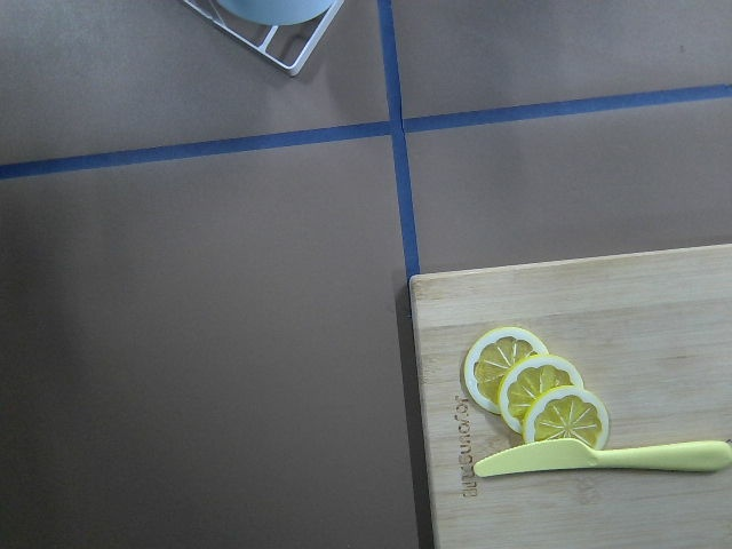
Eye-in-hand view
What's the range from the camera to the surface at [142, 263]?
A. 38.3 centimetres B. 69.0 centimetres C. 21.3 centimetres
A.
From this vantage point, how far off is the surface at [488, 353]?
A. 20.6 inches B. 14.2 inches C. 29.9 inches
B.
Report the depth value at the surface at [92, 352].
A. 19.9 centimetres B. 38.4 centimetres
B.
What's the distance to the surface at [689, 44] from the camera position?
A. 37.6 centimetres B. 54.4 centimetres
A.
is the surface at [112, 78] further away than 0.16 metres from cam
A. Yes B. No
A.
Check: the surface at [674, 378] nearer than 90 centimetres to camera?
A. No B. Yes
B.
